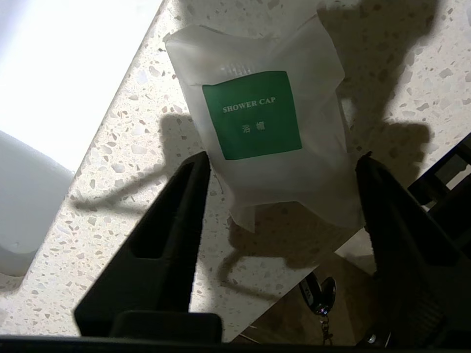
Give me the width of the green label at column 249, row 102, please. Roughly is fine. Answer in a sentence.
In reality, the green label at column 249, row 102 is 30 mm wide.
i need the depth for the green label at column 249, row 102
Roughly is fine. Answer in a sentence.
Judging by eye, the green label at column 249, row 102 is 110 mm from the camera.
